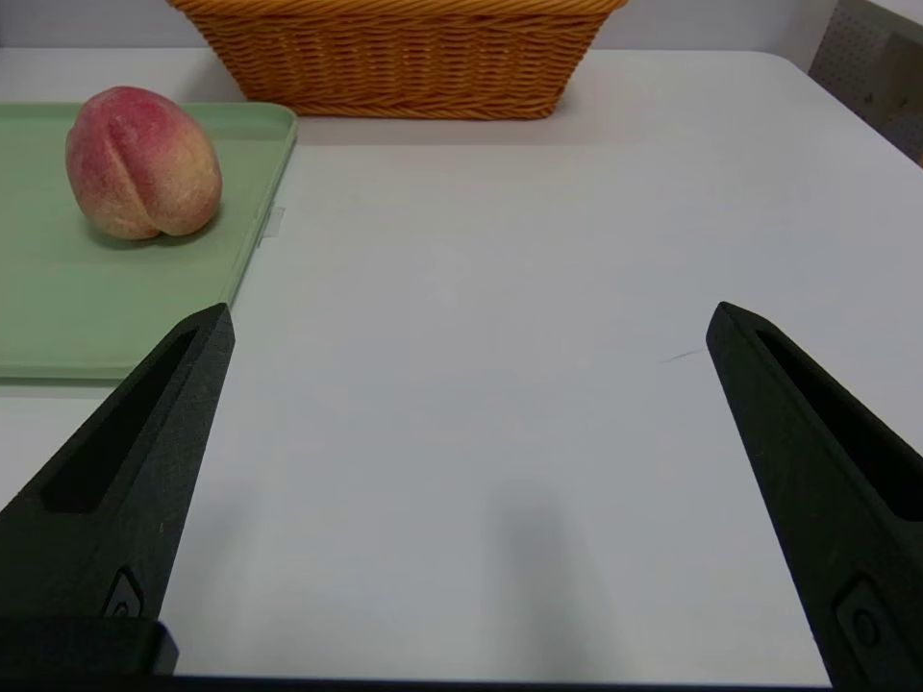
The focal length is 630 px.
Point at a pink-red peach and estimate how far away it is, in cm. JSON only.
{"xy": [143, 161], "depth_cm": 28.8}
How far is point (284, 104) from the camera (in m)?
0.454
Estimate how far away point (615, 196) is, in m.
0.370
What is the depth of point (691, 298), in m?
0.299
